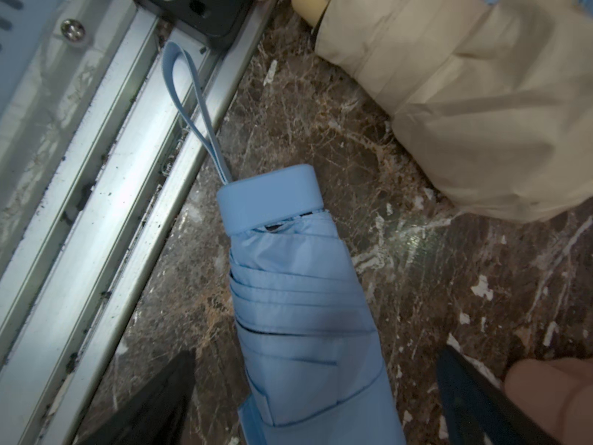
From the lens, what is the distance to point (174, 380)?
0.084m

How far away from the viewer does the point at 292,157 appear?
151mm

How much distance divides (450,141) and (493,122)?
0.019 meters

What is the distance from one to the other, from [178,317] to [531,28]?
0.655ft

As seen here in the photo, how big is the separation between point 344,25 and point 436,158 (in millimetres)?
78

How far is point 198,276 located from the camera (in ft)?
0.475

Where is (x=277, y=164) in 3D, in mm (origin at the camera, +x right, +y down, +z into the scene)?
(-11, -33, 150)

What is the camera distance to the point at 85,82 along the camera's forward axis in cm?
13.2

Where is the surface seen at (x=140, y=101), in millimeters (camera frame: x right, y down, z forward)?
(-85, -62, 140)

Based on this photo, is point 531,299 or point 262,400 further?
point 531,299

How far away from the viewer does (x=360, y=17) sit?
0.370 feet

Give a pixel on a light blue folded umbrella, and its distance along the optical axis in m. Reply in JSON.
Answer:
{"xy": [297, 292], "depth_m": 0.121}

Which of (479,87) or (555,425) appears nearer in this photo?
(479,87)

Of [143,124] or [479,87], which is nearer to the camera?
[479,87]

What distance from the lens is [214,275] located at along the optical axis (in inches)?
5.75

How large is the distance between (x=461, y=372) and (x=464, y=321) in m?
0.115

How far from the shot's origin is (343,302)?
0.124m

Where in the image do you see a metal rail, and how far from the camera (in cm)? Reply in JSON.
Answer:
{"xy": [66, 193], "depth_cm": 13.5}

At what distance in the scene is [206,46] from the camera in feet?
0.468
